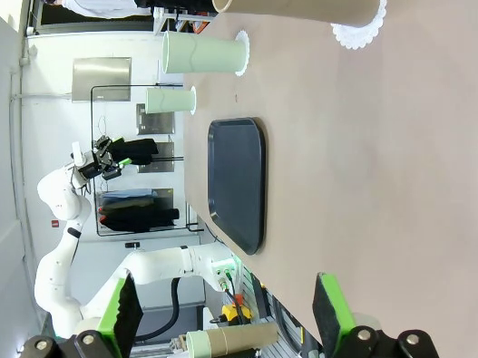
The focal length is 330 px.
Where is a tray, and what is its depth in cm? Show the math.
Position in the image: (238, 184)
Opposite edges: (237, 118), (237, 245)
Span in the image = 245 − 118 = 127 px
Actual span ≈ 26.7 cm
Depth = focal length × actual span / span in the image = 330 × 26.7 / 127 = 69.4 cm
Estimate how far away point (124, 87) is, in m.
4.162
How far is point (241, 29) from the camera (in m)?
0.624
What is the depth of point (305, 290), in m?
0.460
